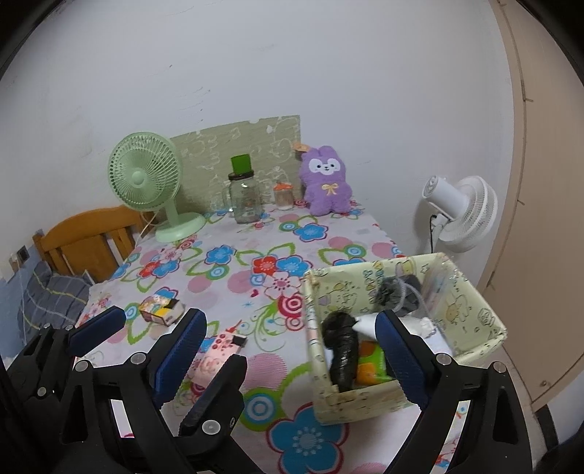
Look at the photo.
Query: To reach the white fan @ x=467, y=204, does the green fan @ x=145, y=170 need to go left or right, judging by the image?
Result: right
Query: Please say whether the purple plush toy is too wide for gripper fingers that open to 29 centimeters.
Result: no
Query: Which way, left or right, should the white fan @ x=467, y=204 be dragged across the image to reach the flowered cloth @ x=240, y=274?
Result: left
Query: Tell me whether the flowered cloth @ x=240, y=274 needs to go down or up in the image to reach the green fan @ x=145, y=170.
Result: up
